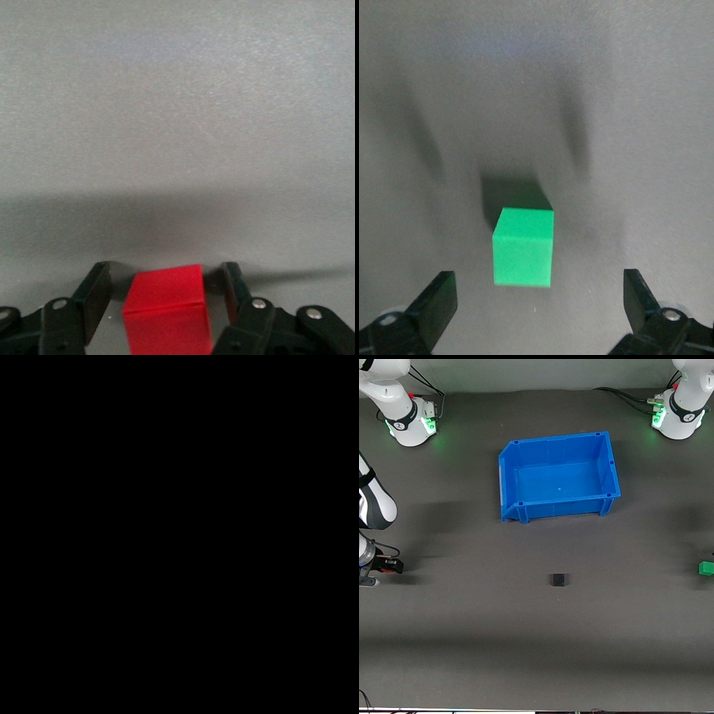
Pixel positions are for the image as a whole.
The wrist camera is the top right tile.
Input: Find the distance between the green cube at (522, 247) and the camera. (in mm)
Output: 166 mm
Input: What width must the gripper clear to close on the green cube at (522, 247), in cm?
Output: 3.5 cm
